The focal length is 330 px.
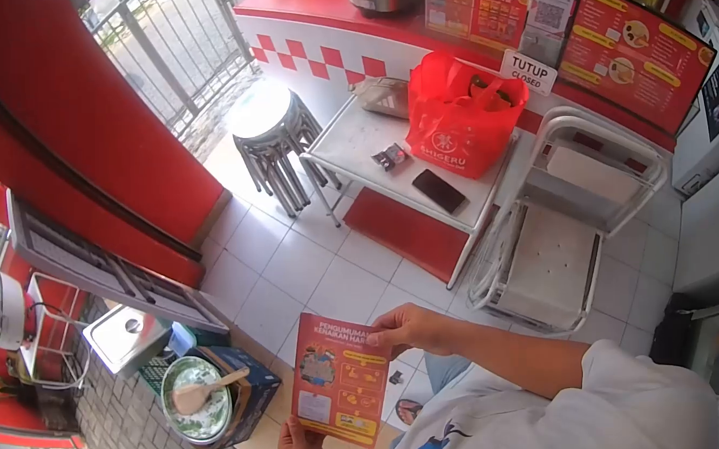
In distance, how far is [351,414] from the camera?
45.2 centimetres

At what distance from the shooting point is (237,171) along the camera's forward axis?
207.8 centimetres

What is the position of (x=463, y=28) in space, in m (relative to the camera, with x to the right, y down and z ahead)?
(0.300, -0.593, 0.840)

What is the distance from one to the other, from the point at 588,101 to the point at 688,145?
4.104ft

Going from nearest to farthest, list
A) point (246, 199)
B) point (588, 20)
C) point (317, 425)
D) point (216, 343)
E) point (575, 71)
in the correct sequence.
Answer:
point (317, 425) → point (588, 20) → point (575, 71) → point (216, 343) → point (246, 199)

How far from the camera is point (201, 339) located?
1.317 m

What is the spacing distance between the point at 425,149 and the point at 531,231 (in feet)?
1.491

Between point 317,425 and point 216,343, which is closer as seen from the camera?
point 317,425

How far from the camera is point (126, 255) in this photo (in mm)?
1375

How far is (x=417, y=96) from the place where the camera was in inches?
29.55

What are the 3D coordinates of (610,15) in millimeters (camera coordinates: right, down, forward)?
(619, -532, 531)

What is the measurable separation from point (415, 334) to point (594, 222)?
3.133 ft

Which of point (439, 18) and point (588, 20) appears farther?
point (439, 18)

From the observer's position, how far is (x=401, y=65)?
1074 millimetres

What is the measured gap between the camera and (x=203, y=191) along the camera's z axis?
5.482ft

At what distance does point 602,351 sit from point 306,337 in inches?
15.73

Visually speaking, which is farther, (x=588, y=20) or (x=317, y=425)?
(x=588, y=20)

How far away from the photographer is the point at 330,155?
1.072 meters

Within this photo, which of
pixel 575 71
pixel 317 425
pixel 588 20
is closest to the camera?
pixel 317 425

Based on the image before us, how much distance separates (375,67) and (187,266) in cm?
138.1

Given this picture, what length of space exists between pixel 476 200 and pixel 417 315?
1.904 feet

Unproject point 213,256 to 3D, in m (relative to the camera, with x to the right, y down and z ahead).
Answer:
(-0.859, 0.193, 1.817)

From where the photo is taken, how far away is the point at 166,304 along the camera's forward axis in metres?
1.240
